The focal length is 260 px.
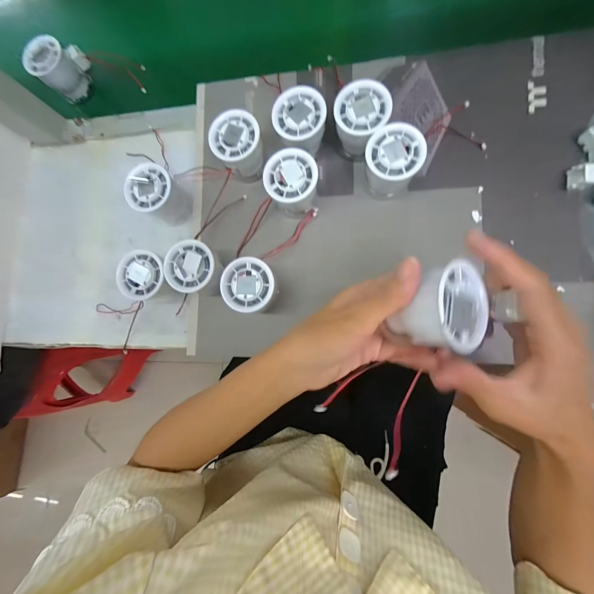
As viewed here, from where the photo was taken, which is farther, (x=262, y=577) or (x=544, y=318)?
(x=262, y=577)

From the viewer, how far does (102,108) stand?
0.443m

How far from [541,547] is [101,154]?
681 mm

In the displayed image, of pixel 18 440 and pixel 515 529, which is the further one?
pixel 18 440

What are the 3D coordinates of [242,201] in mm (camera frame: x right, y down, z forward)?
(-70, -124, 335)

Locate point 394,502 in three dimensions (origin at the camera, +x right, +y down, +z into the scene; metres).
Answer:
(0.100, 0.210, 0.266)

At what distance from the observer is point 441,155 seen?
30.7 cm

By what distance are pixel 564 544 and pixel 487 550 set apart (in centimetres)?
31.1

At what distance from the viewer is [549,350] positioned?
15.6cm

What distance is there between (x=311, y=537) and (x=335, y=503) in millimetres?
48

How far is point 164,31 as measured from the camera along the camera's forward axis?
650 millimetres

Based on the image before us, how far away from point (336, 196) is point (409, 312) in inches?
7.85

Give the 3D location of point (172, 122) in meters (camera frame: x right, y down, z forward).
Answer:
(-0.175, -0.246, 0.364)

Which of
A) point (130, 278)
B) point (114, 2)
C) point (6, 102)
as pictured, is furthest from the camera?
point (114, 2)

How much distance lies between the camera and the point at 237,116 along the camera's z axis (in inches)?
11.36

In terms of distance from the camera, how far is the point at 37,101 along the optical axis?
1.171 ft

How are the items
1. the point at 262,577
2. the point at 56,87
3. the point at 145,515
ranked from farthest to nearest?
the point at 56,87
the point at 145,515
the point at 262,577

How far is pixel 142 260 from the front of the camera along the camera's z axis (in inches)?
11.49

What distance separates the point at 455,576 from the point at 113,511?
11.36 inches

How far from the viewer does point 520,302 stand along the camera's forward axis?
6.43 inches

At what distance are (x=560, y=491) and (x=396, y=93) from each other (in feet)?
1.383

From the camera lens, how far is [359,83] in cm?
27.0

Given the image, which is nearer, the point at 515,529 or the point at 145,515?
the point at 145,515
